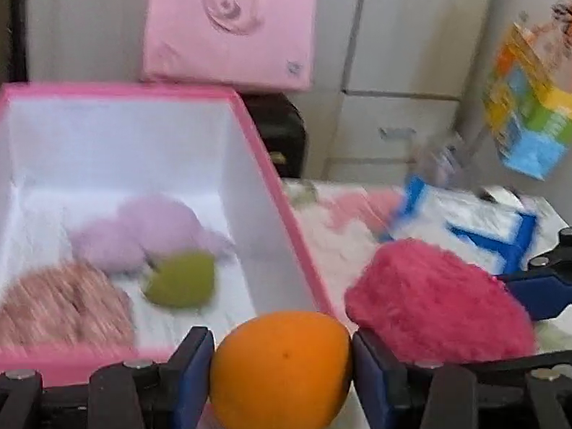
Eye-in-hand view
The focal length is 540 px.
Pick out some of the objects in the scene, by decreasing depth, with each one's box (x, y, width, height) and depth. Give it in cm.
- blue white packet: [384, 177, 153, 98], 43.2 cm
- purple plush toy: [71, 195, 162, 79], 40.0 cm
- green plush toy: [144, 251, 72, 59], 36.7 cm

